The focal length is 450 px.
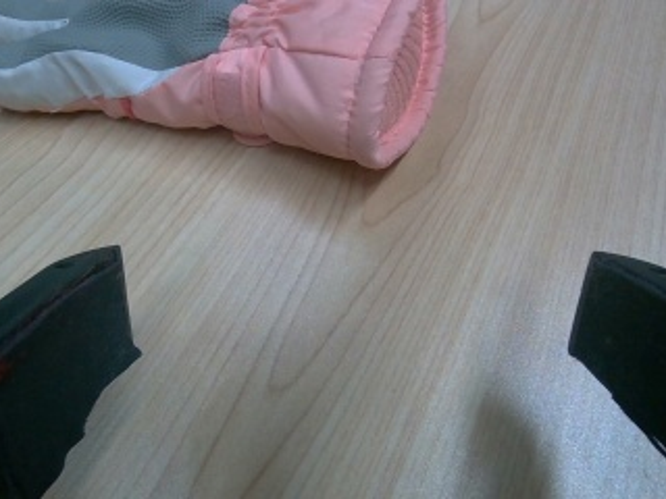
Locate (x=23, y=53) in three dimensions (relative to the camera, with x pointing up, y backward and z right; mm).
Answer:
(76, -167, -120)

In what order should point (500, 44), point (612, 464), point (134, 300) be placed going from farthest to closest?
1. point (500, 44)
2. point (134, 300)
3. point (612, 464)

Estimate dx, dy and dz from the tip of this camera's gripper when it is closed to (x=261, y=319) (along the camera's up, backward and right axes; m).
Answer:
(-0.012, -0.013, -0.024)

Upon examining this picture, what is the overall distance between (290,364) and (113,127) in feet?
0.41

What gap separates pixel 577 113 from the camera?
171mm

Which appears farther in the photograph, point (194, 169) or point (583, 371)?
point (194, 169)

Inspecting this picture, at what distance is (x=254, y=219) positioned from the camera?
148mm

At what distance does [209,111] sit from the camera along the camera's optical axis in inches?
6.21

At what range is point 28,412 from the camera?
0.194 feet

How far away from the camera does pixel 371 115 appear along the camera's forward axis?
132 mm

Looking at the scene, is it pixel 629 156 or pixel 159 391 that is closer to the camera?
pixel 159 391

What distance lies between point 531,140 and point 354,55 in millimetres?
75

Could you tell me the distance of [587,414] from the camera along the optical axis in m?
0.11

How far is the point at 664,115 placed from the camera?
168 millimetres

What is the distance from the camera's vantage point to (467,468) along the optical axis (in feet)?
0.34

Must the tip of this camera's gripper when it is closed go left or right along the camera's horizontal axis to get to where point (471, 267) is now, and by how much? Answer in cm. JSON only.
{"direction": "right", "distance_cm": 3.7}

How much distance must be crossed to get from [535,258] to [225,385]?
0.10 metres

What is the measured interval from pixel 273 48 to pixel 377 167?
49 mm

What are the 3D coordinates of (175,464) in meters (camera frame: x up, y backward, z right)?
(-0.052, -0.106, -0.038)

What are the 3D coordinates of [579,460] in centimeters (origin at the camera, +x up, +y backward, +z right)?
(-4.8, -10.4, 5.5)

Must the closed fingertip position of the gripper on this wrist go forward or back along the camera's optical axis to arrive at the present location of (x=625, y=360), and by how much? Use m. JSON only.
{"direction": "back", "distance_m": 0.034}

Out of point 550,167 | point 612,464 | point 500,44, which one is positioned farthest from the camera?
point 500,44

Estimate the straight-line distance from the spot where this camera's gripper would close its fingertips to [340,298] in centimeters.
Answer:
1.7

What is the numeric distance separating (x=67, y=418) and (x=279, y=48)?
0.12m

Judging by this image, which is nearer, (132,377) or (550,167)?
(132,377)

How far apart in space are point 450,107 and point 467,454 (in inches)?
4.92

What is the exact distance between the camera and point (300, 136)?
14.7cm
